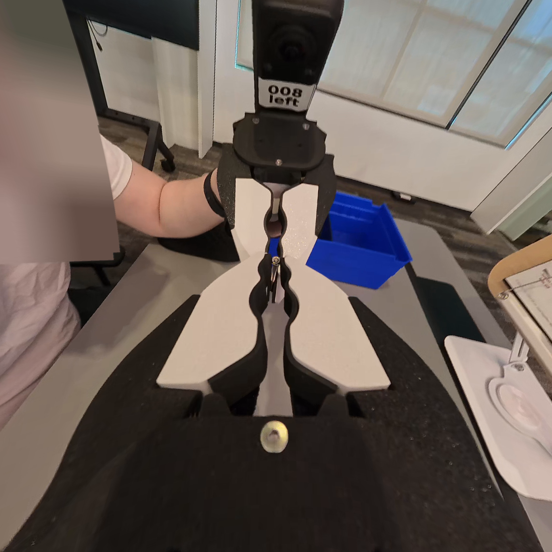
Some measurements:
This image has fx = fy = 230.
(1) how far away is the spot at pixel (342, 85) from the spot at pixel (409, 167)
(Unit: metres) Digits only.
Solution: 1.15
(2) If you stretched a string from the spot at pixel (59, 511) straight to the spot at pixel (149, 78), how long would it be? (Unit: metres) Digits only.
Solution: 3.20
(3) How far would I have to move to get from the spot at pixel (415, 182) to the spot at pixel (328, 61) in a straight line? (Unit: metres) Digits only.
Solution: 1.61
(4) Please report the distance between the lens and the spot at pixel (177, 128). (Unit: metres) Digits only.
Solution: 2.40
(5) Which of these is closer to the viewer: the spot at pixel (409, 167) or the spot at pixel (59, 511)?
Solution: spot at pixel (59, 511)
